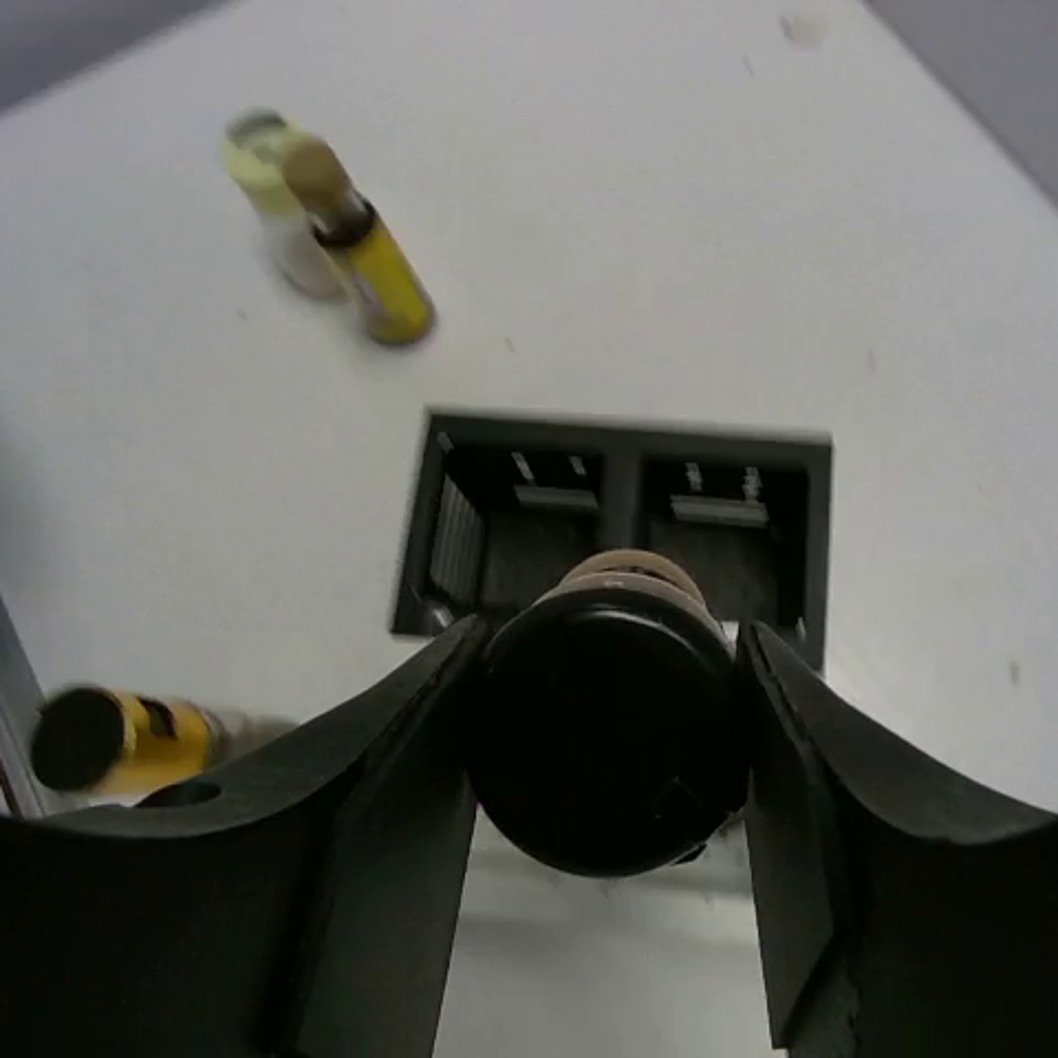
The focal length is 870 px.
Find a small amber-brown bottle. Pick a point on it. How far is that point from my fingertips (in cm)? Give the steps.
Where the fingertips would meet: pixel (616, 638), depth ~ 14.9 cm
Small amber-brown bottle: pixel (375, 274), depth ~ 46.8 cm
Forward = object depth - fingertip depth = 46.8 - 14.9 = 31.9 cm
Right of the fingertips ~ -14.5 cm
Down from the fingertips ~ -16.2 cm
Straight-line distance = sqrt(forward**2 + right**2 + down**2) = sqrt(31.9**2 + (-14.5)**2 + (-16.2)**2) = 38.6 cm
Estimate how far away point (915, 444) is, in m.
0.54
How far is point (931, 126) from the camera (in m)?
0.61
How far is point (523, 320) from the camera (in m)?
0.57
